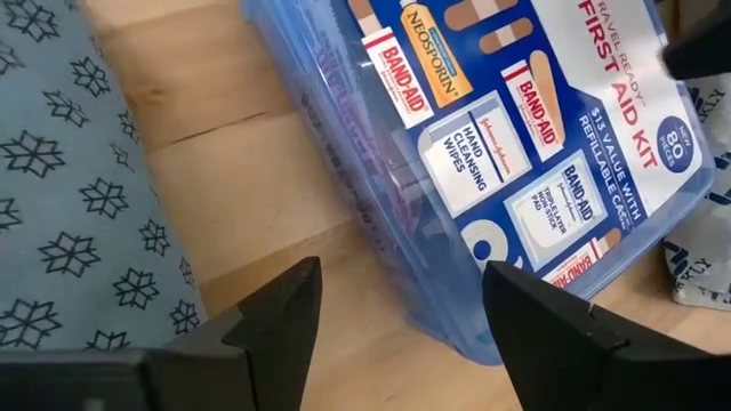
### Identify the one closer to the camera: pixel x=240, y=303 or pixel x=262, y=249.
Pixel x=240, y=303, I think.

### Along the viewing direction, how far away is pixel x=189, y=220? Round it.
Roughly 12 centimeters from the viewpoint.

### What is the distance between pixel x=240, y=303 and pixel x=189, y=220, measured point to point? Round it.
Somewhere around 6 centimeters.

### need distance pixel x=160, y=123 to pixel x=684, y=70
Round it.
Around 17 centimeters, point to point.

### Estimate the camera's range to pixel x=243, y=50. Round it.
It's about 13 centimeters away.

